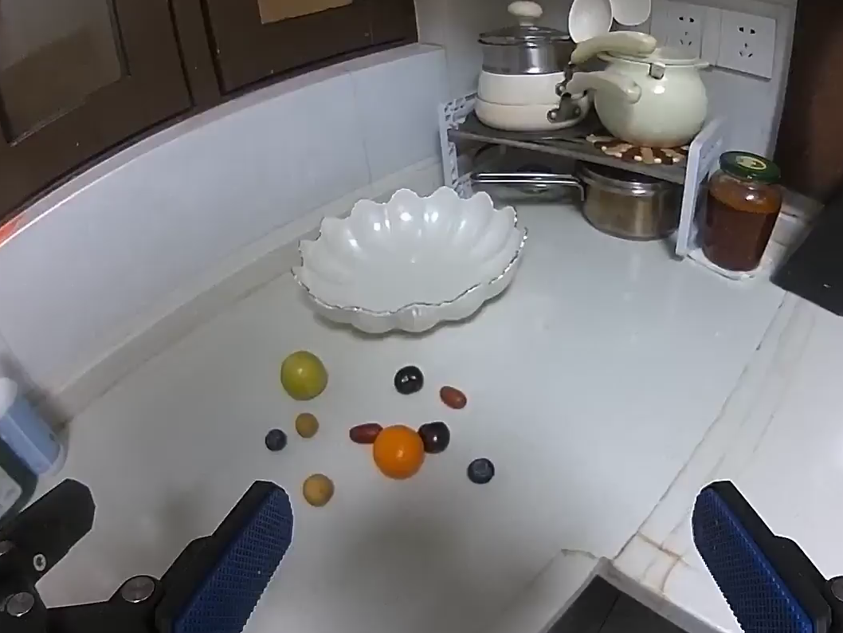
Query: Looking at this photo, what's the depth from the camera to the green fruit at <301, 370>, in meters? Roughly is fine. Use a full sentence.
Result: From the lens, the green fruit at <301, 370> is about 0.46 m away.
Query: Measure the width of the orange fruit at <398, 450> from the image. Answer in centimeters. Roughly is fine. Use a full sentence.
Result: The orange fruit at <398, 450> is approximately 4 cm in width.
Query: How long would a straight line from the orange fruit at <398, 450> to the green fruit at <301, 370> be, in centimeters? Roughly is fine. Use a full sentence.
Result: The 3D distance between the orange fruit at <398, 450> and the green fruit at <301, 370> comes to 15 cm.
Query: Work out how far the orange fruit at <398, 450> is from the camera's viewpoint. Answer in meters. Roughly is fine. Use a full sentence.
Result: The z-distance from the camera to the orange fruit at <398, 450> is 0.39 m.
